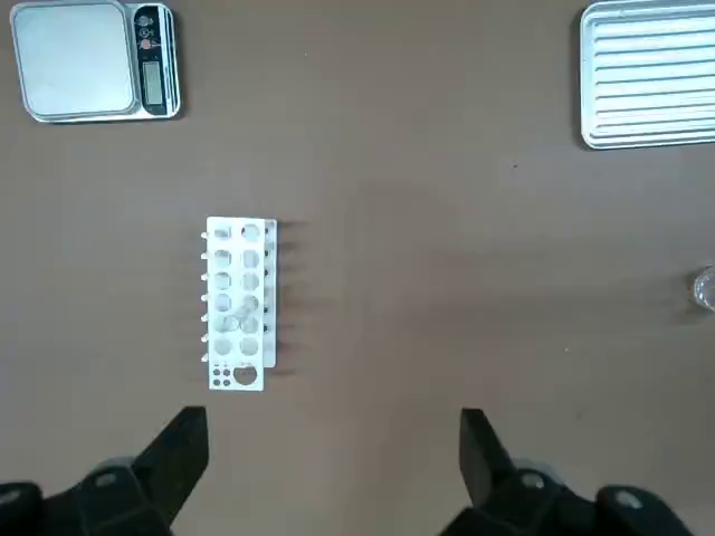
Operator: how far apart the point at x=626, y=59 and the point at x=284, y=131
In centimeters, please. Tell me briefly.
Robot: Approximately 49.5cm.
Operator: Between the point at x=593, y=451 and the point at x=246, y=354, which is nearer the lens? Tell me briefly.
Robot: Going with the point at x=246, y=354.
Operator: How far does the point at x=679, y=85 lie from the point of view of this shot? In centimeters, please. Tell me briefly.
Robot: About 61.5cm.
